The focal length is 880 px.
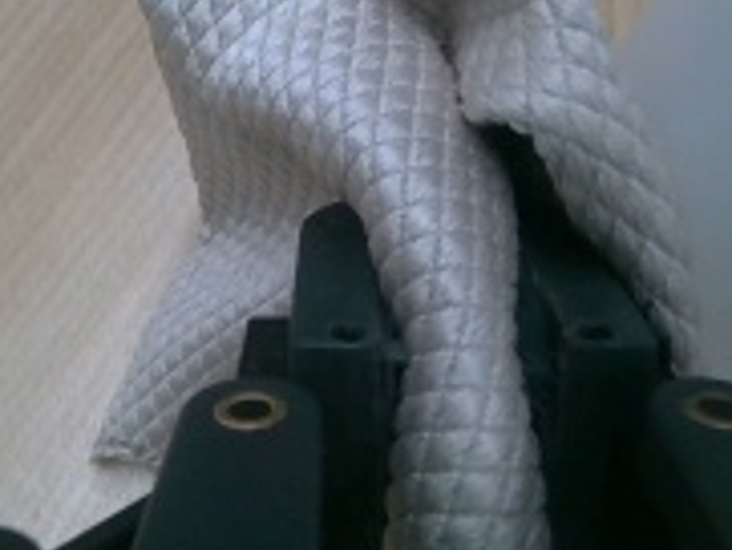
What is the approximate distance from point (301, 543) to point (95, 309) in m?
0.091

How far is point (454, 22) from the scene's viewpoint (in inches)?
3.79

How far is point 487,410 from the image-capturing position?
3.14 inches

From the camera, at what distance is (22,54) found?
15.1 centimetres

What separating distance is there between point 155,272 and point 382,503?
2.90 inches

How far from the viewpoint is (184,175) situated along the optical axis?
14.7 cm

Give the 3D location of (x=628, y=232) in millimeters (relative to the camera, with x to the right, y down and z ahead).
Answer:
(26, -4, 88)

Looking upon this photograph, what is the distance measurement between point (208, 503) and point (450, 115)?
5.0 cm

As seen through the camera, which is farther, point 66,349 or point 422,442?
point 66,349

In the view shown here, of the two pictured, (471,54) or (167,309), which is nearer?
(471,54)

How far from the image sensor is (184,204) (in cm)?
14.6

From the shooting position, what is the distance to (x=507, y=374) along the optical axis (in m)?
0.081

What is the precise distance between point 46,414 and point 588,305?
0.289ft

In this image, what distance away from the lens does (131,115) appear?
0.491 feet

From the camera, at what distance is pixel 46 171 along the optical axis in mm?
145

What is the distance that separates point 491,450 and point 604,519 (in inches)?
0.46

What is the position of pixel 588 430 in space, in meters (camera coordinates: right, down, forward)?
(0.019, 0.013, 0.077)

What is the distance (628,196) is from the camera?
0.087 metres

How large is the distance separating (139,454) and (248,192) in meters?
0.043

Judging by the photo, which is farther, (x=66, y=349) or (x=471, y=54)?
(x=66, y=349)

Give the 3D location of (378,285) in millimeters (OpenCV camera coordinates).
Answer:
(1, 1, 87)
